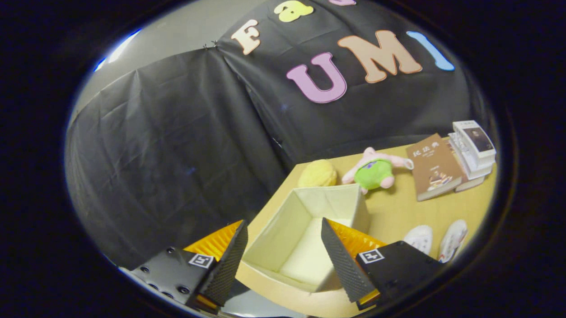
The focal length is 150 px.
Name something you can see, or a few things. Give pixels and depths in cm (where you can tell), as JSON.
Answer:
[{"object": "cream fabric storage box", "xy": [304, 236], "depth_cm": 39.3}, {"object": "pale wooden bench", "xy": [399, 214], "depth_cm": 29.2}, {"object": "brown-covered book", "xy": [434, 167]}]

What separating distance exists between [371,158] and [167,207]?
2.923 feet

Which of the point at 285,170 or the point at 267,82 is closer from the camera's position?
the point at 267,82

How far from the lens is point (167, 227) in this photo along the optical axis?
0.480 m

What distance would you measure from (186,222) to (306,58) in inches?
46.08

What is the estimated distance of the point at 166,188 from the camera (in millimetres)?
540

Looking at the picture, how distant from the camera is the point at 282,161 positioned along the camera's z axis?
104.7 centimetres

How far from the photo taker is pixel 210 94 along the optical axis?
2.530 feet

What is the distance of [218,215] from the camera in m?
0.682

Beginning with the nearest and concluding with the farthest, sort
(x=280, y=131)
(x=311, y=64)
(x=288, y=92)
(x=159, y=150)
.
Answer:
(x=159, y=150)
(x=311, y=64)
(x=288, y=92)
(x=280, y=131)

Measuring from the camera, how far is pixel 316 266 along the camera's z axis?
277mm

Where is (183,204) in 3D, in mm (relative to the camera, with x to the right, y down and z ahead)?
(-490, 248, 578)

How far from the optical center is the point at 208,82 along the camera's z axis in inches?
30.02

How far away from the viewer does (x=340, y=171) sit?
0.631m

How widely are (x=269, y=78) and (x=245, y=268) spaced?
113.6cm

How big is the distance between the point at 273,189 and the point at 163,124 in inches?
32.65

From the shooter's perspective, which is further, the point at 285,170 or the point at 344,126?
the point at 285,170

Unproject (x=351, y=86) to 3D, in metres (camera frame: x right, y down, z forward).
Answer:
(0.353, -0.441, 0.628)
